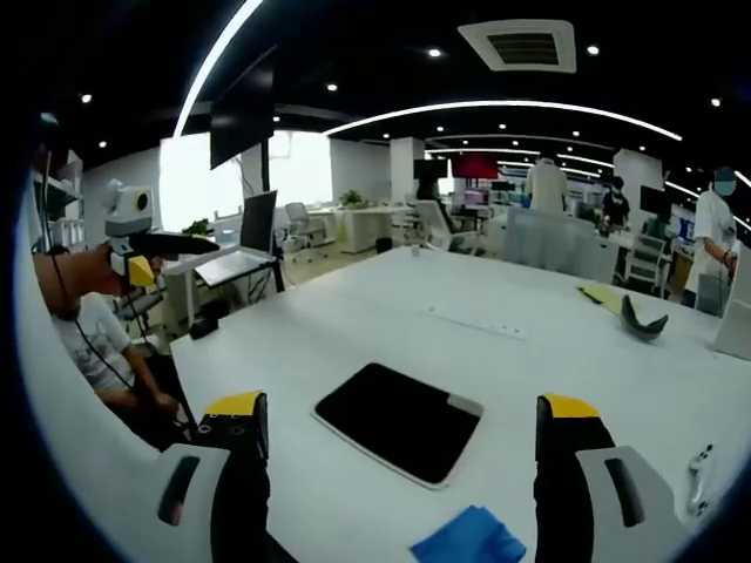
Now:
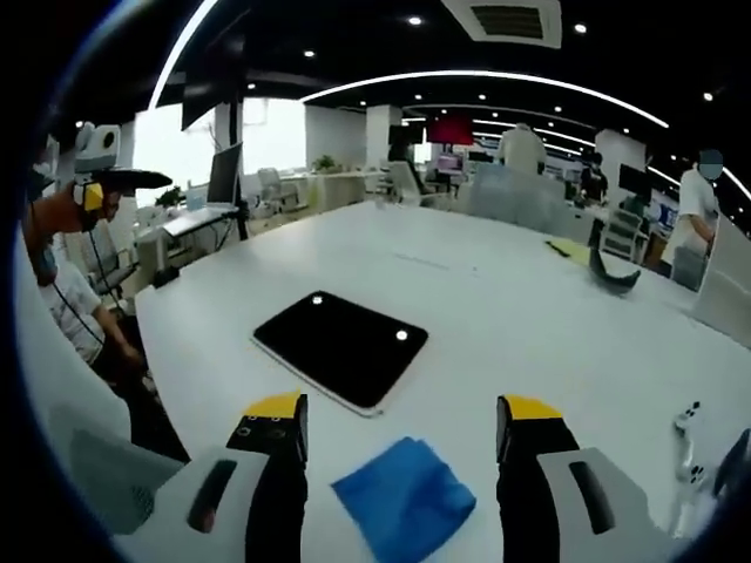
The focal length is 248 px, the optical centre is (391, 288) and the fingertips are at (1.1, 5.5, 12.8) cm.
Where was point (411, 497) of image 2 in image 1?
[475, 554]
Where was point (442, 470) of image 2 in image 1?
[499, 529]
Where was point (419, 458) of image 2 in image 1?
[482, 522]
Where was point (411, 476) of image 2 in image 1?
[476, 539]
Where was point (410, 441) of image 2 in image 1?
[474, 509]
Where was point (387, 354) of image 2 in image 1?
[447, 431]
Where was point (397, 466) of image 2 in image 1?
[465, 531]
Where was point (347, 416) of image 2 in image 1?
[417, 490]
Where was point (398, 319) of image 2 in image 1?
[452, 393]
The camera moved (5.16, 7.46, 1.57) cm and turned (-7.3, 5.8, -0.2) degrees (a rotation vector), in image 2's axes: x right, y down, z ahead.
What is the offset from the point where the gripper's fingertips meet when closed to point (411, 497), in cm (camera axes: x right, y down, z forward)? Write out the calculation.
In image 1: (475, 554)
Lens distortion: too large to triangulate
Depth by eye ≈ 14.4 cm
Right of the camera ≈ 1.6 cm
Down from the camera ≈ 16.7 cm
Offset = (right, down, depth) − fingertips = (1.6, 16.7, 14.4) − (1.1, 5.5, 12.8) = (0.5, 11.2, 1.6) cm
If I closed now, would that point be between the fingertips? no
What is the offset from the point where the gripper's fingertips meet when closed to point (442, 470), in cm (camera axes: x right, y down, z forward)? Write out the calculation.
In image 1: (499, 529)
Lens distortion: too large to triangulate
Depth by eye ≈ 16.9 cm
Right of the camera ≈ 4.5 cm
Down from the camera ≈ 15.9 cm
Offset = (right, down, depth) − fingertips = (4.5, 15.9, 16.9) − (1.1, 5.5, 12.8) = (3.4, 10.4, 4.1) cm
If I closed now, would that point be between the fingertips? no
